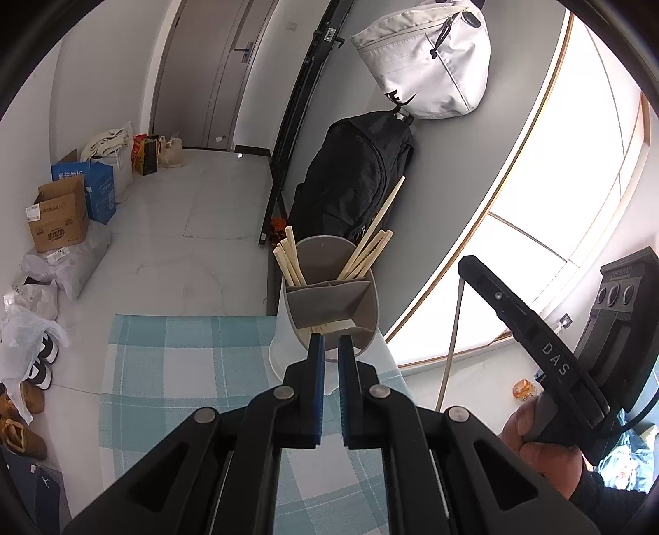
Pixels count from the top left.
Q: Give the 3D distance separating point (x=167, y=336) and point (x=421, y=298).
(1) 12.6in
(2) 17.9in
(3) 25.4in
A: 2
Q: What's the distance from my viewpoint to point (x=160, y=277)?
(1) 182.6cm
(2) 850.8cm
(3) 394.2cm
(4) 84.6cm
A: 4
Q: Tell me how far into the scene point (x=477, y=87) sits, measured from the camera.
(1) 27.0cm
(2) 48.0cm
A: 1
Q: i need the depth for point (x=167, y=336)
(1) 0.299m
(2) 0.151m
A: 1
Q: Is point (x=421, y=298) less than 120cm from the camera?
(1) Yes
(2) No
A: 1
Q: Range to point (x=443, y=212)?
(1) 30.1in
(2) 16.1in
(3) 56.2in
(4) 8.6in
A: 2
